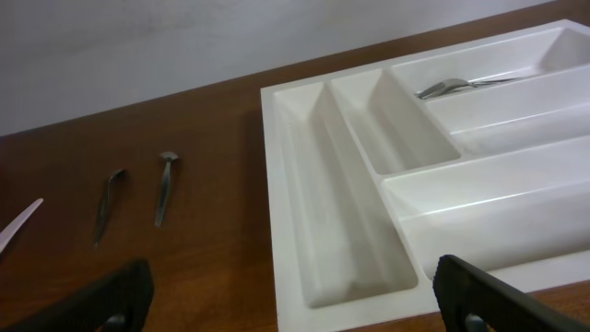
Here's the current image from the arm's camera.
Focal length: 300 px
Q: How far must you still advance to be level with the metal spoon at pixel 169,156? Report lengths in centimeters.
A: That'd be 31.7 centimeters.
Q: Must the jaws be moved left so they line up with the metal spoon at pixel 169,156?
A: yes
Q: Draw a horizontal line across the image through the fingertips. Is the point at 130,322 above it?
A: No.
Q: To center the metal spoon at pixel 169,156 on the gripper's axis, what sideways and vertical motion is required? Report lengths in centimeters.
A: Shift 18.2 centimeters left and 10.2 centimeters down.
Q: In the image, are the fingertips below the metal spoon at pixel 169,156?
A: Yes.
